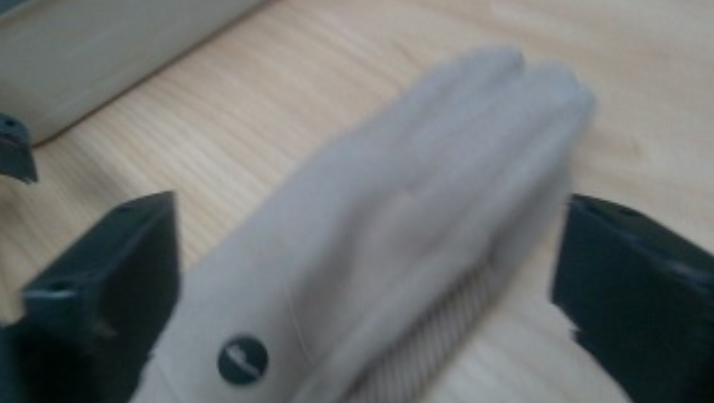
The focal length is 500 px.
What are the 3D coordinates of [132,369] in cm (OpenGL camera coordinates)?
(-3.4, -2.6, -7.4)

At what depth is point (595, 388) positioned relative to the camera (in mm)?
164

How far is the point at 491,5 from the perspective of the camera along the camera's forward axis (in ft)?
0.993

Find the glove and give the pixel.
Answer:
(371, 293)

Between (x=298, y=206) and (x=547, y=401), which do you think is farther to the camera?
(x=298, y=206)

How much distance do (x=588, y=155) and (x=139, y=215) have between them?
19.7cm

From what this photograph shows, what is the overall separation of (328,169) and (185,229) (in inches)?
3.00

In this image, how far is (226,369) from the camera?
0.150 metres

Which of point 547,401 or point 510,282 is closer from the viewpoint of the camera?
point 547,401

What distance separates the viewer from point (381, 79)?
272mm

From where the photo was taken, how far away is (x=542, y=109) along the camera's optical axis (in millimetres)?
203

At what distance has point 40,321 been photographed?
0.062m

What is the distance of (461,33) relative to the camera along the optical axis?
28.9 centimetres

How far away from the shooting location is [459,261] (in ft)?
0.570

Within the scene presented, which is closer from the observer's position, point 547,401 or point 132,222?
point 132,222

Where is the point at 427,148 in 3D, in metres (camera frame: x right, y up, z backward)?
(0.027, 0.021, -0.197)

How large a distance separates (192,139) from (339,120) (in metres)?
0.079
